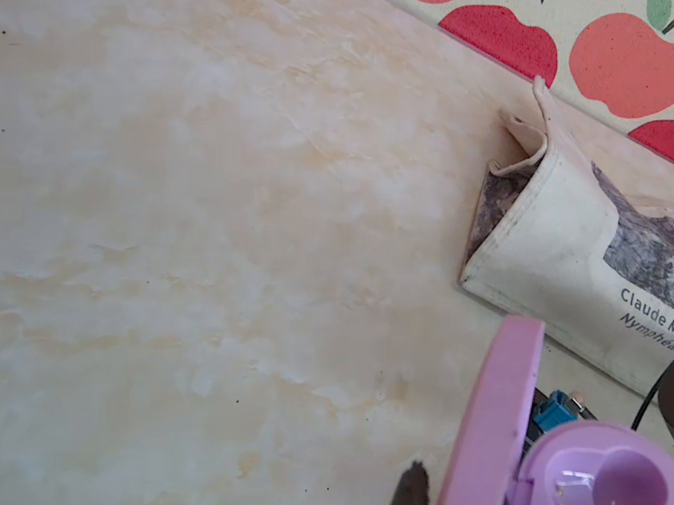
Taking depth into account, point [507, 500] and point [164, 223] are 35.7 cm apart.
The distance from the camera to point [340, 82] is 51.9 cm.
Comparing point [164, 223] and point [591, 111], the more distant object is point [591, 111].
Of point [212, 276] and point [507, 500], the one sitting further away is point [212, 276].
The segment joining point [591, 111] and point [340, 82] has a length of 41.9 cm.
Measured point to point, point [212, 276] and point [149, 114] are 13.7 cm apart.
The distance from the camera to point [149, 114] comes out to 43.3 cm.
